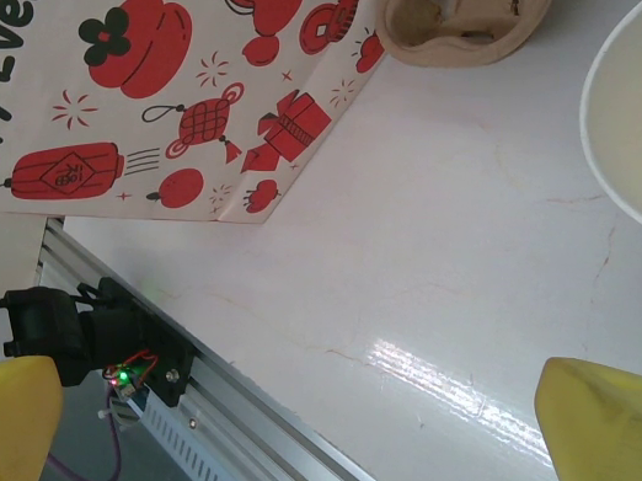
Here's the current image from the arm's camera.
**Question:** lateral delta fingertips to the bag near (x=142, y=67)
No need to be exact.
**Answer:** left 3 in

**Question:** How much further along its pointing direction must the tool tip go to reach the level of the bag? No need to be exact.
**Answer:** 7 in

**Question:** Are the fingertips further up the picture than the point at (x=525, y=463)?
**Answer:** yes

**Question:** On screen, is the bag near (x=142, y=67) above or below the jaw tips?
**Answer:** above

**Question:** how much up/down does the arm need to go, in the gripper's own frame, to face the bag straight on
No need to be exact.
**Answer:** up 1 in

